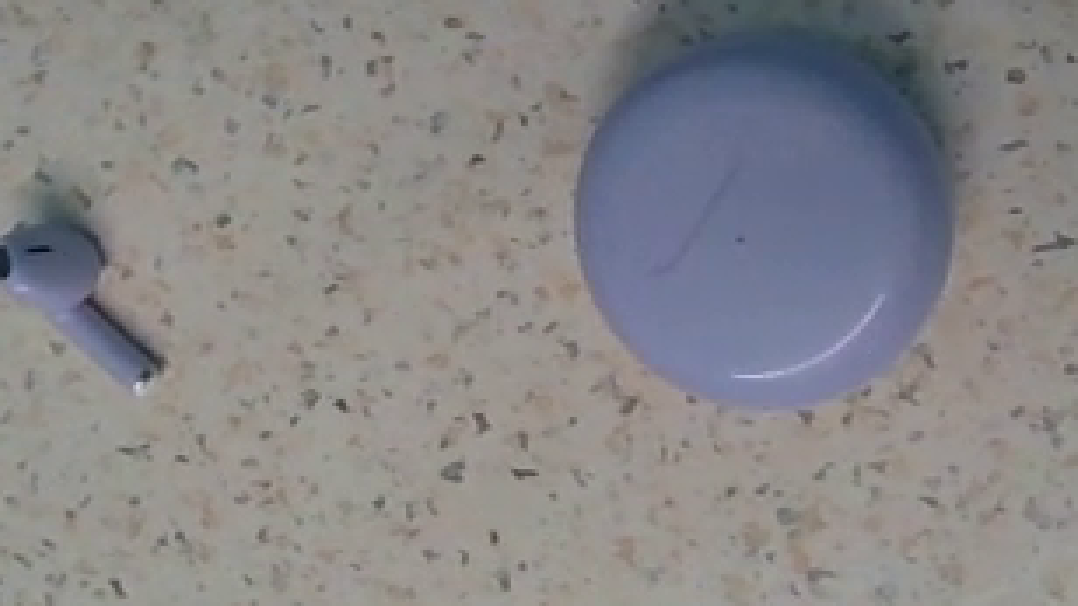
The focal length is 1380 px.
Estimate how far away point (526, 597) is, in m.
0.21
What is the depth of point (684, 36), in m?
0.19
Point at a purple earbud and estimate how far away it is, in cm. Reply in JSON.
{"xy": [47, 264], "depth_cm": 21.7}
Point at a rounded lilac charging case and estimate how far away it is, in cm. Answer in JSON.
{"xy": [764, 204], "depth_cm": 17.3}
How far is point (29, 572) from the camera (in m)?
0.24
